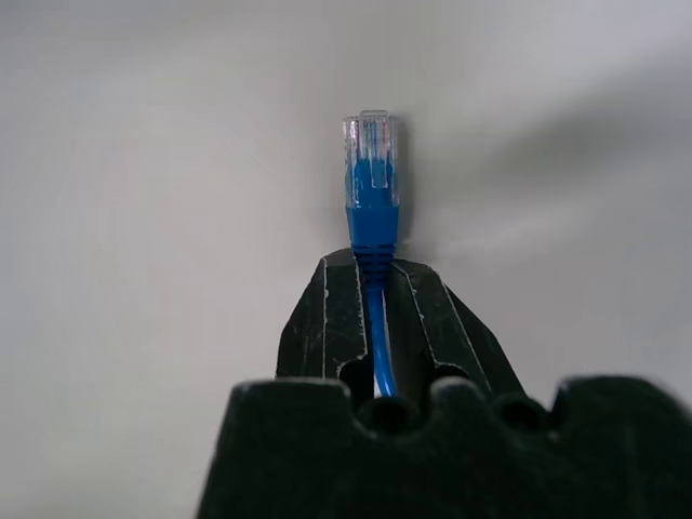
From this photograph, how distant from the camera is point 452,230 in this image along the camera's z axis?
4.24 inches

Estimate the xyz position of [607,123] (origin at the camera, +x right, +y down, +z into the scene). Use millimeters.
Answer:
(66, -33, 105)

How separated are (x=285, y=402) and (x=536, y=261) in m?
0.080

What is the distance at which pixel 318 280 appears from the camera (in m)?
0.093

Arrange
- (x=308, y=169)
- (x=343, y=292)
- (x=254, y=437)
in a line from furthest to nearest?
(x=308, y=169), (x=343, y=292), (x=254, y=437)

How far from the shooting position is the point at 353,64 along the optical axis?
103 millimetres

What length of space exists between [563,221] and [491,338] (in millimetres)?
53

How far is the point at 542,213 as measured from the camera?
0.109 m

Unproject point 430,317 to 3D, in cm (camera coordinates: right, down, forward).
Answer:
(1.6, 1.0, 7.5)

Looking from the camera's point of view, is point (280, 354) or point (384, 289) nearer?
point (280, 354)

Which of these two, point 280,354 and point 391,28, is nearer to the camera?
point 280,354

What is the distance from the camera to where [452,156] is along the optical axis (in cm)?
10.6

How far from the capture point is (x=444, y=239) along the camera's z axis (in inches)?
4.24

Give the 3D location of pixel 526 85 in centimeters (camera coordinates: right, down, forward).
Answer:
(4.5, -4.2, 10.4)

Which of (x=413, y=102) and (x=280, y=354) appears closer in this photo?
(x=280, y=354)

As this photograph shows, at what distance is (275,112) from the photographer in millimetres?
105

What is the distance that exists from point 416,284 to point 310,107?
5.0 centimetres

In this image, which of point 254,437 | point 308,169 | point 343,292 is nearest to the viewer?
point 254,437

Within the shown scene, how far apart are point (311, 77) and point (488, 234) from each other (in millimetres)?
58

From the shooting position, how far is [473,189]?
0.107m

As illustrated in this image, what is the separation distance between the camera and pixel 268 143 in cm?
10.6

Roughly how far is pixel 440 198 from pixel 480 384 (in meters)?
0.056
